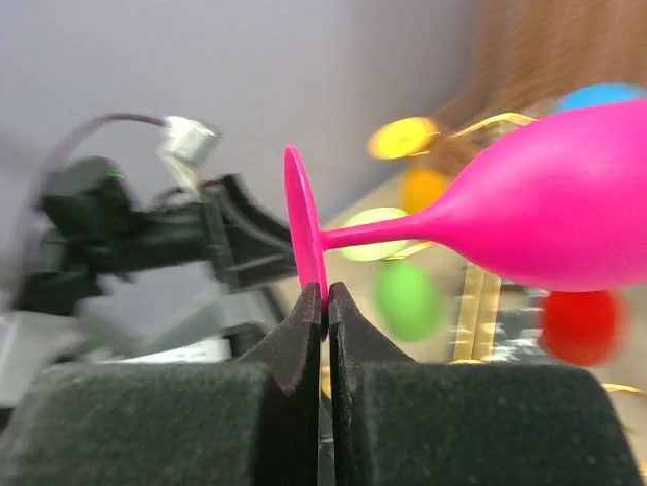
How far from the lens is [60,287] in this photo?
0.389m

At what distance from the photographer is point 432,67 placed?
0.835 metres

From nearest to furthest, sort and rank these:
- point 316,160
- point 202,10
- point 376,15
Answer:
point 202,10 < point 376,15 < point 316,160

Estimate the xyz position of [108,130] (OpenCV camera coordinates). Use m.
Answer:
(-0.328, -0.171, 0.626)

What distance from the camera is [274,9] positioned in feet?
2.091

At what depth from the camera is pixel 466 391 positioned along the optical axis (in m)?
0.033

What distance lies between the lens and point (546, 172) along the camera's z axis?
0.146 metres

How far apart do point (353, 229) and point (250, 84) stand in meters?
0.601

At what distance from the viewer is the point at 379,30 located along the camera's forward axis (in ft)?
2.419

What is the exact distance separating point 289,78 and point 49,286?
50.1 cm

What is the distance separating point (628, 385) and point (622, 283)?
1.542 ft

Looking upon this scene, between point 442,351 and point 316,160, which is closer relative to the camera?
point 442,351

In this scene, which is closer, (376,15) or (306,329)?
(306,329)

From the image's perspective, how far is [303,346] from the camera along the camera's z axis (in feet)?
0.287

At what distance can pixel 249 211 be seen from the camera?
18.34 inches

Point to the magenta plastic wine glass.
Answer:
[551,215]

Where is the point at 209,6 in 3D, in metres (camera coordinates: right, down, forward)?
(-0.165, -0.344, 0.595)

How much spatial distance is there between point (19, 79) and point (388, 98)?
2.003 ft
